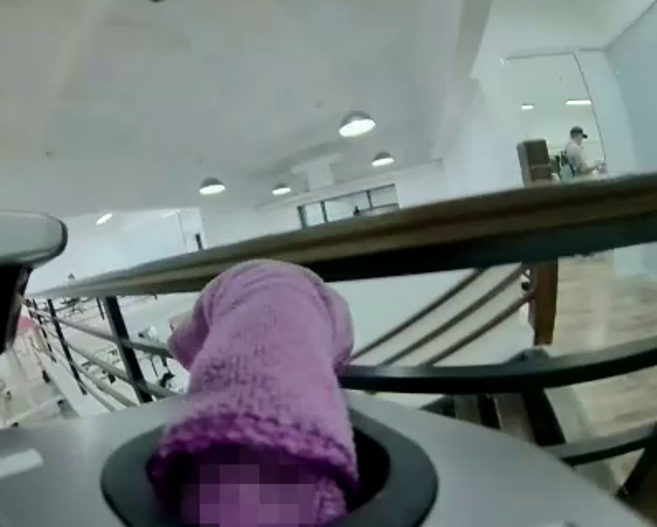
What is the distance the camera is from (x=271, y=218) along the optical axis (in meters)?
8.607

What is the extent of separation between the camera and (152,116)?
3.246 m

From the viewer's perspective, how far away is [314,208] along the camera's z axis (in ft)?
27.415

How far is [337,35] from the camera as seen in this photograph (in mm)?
2730

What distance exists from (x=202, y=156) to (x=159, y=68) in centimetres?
320.6

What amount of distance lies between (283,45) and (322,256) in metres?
3.842

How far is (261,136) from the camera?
525.7 cm

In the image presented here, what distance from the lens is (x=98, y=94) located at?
7.108 ft

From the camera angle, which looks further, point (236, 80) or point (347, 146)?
point (347, 146)

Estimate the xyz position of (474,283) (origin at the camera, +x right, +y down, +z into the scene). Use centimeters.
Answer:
(96.3, 12.8, 157.0)

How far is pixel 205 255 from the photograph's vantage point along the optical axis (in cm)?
40.9

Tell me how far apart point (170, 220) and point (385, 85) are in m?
6.599

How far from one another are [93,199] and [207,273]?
5.001 metres

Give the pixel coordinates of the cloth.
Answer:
(263, 377)

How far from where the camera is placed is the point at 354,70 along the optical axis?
11.760 feet

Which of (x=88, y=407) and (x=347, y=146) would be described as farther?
(x=347, y=146)

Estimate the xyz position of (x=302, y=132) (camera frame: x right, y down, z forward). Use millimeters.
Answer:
(-536, -3150, 5578)

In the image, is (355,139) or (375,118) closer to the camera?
(375,118)
